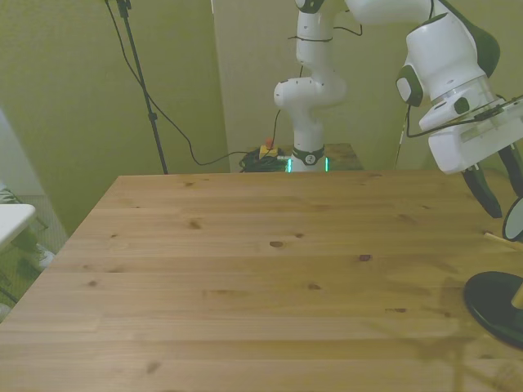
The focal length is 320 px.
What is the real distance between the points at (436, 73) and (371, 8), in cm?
25.1
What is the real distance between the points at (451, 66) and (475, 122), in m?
0.099
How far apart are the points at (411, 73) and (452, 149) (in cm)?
18.0
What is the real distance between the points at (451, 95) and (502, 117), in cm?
11.7
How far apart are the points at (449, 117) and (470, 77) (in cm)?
7.9
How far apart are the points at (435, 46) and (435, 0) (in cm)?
20.3
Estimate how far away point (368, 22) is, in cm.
72.2
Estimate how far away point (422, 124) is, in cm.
54.5
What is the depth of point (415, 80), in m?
0.594
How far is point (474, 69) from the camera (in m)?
0.520
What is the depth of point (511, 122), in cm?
56.5
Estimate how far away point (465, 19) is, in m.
0.627
